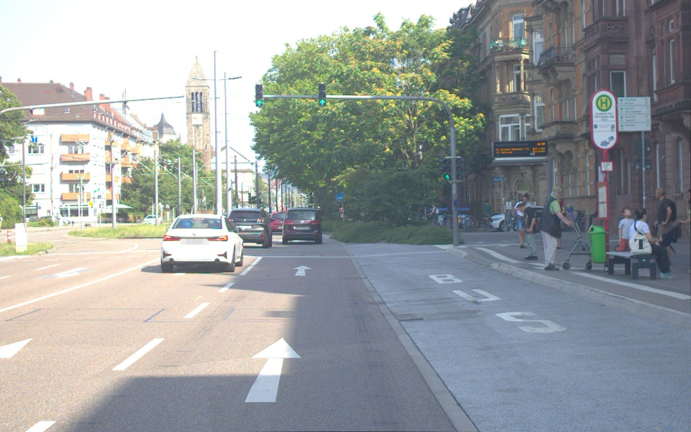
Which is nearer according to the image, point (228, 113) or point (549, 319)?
point (549, 319)

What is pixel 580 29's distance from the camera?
6150 cm

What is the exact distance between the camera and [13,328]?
1631 centimetres

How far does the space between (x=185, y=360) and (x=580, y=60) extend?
51.4 m

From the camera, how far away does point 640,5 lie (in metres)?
49.0

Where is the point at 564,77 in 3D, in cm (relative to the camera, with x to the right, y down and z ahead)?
(1108, -668, 6173)

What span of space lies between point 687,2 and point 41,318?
89.1ft

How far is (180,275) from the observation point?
2897 centimetres

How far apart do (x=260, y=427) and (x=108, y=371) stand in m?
3.54

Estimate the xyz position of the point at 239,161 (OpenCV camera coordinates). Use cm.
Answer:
(-635, -303, 7569)

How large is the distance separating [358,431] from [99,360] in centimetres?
477

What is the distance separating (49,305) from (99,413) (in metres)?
11.3

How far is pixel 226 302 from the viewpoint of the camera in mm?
20693

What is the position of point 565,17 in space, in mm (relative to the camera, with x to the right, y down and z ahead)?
(11456, -9922, 63476)

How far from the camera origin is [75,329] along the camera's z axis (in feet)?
52.8

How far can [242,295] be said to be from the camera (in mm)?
22804

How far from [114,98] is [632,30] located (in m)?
20.6

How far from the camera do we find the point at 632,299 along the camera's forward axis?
17.0 meters

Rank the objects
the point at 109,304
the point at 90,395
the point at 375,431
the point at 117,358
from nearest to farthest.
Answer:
the point at 375,431
the point at 90,395
the point at 117,358
the point at 109,304

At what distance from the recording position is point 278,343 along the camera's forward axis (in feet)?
47.4

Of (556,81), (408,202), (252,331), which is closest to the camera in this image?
(252,331)

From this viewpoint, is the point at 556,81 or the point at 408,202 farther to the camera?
the point at 556,81

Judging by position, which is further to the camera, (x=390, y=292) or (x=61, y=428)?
(x=390, y=292)
